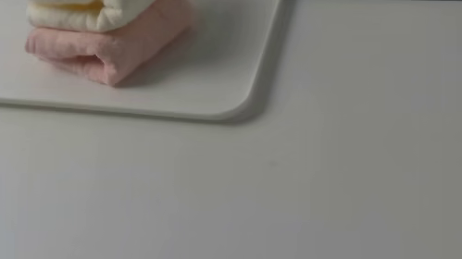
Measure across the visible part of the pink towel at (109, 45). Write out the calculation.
Physical size ≈ 15.1 cm
Edges: (52, 63), (191, 22)
Apparent size = √((191 − 52)² + (63 − 22)²) = 145 px
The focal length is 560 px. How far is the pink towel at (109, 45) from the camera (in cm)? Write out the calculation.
Distance = focal length × physical size ÷ apparent size = 560 × 15.1 ÷ 145 = 58.3 cm
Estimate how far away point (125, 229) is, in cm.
44.1
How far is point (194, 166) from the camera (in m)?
0.485
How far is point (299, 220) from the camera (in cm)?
43.8
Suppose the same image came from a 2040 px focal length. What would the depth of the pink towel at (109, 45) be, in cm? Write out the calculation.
Distance = focal length × physical size ÷ apparent size = 2040 × 15.1 ÷ 145 = 212.4 cm
